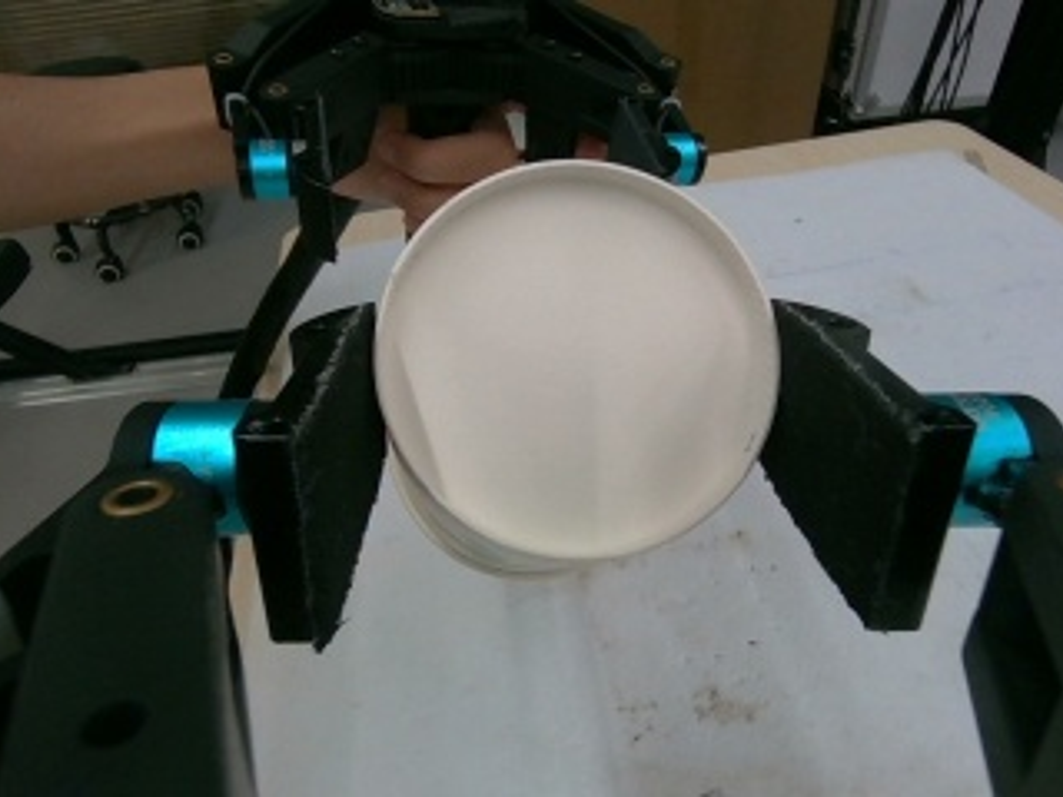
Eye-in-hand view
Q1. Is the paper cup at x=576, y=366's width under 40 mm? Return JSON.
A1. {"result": false}

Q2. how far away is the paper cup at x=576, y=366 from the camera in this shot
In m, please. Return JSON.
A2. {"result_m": 0.101}

